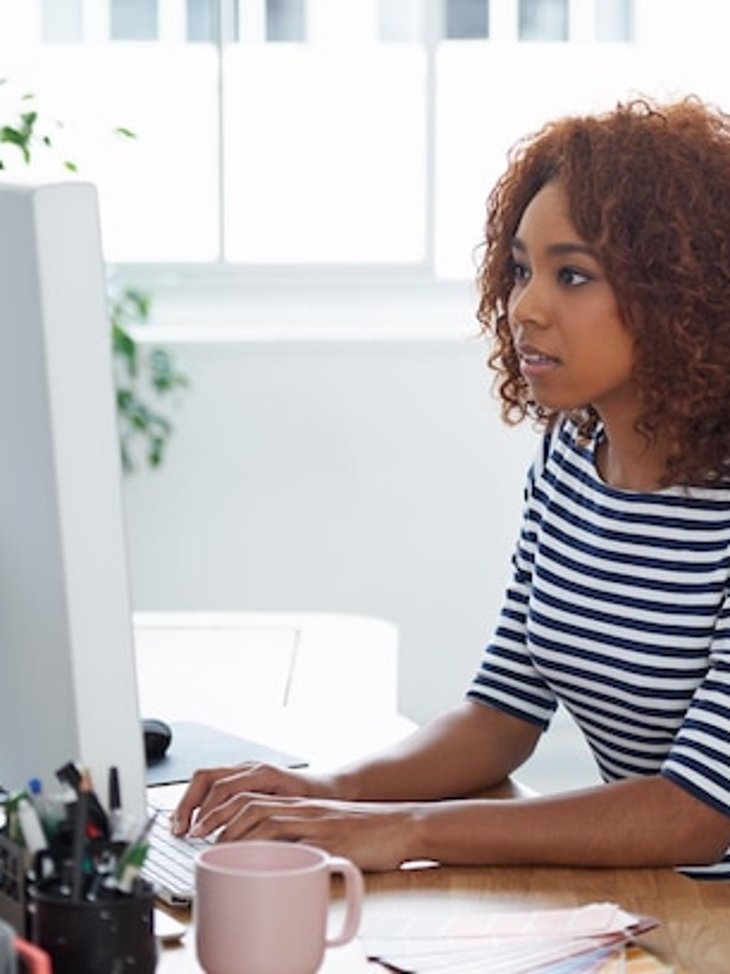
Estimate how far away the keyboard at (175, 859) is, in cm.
147.9
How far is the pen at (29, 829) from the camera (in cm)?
113.1
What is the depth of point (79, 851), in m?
1.112
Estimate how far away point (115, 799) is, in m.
1.149
